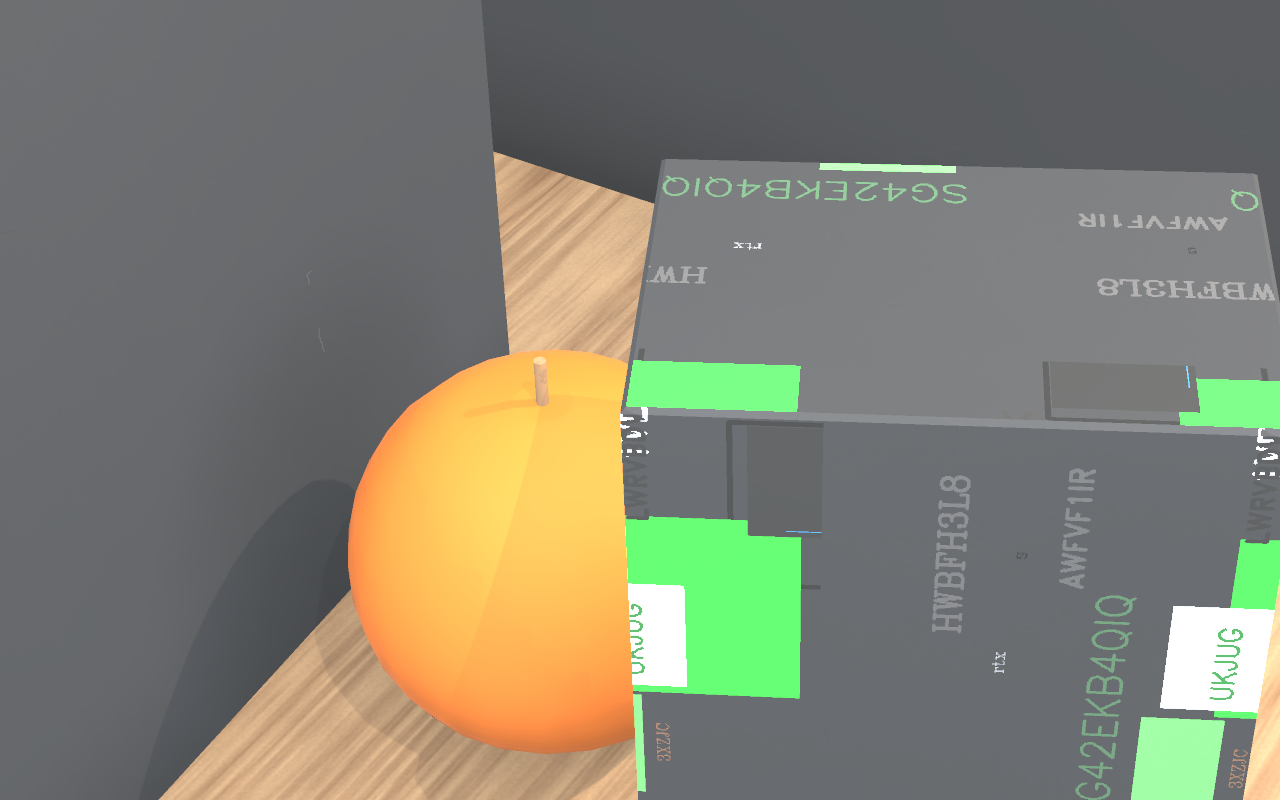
[request] Estimate how far the point at 847,715 lies from the point at 1027,515 in the physical scene. I need it in cm.
[reply] It comes to 4.8 cm.
[request] What's the depth to the point at 1218,425, in cm?
[reply] The camera is 34.1 cm from the point at 1218,425.
[request] Compute the depth of the point at 19,641 in camera coordinates. I need it in cm.
[reply] Its depth is about 45.7 cm.
